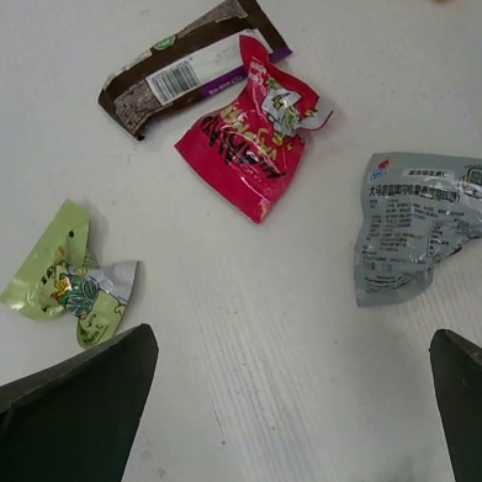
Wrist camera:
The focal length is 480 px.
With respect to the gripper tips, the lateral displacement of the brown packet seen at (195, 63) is 74 millimetres left.
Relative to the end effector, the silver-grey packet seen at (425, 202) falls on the right.
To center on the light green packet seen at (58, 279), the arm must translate left.
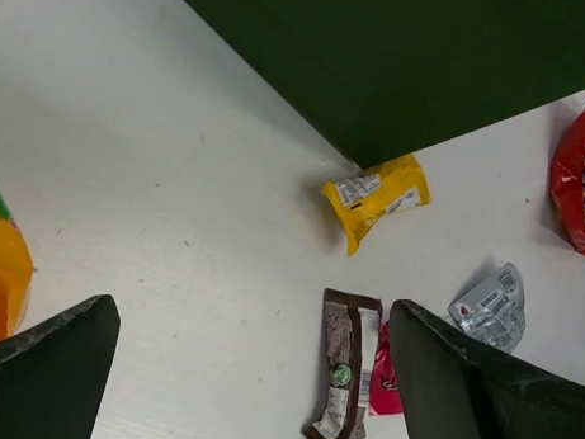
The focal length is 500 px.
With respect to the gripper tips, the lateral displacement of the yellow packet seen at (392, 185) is 110 millimetres right.
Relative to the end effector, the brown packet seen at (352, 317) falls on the right.
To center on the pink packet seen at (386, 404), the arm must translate right.
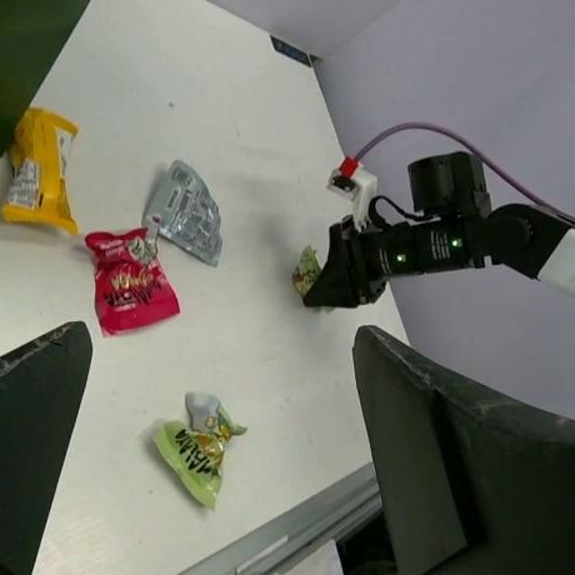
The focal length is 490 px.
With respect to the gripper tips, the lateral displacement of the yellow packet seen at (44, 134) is 165 millimetres left.
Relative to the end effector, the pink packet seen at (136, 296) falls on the left.
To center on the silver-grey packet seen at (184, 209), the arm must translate left.
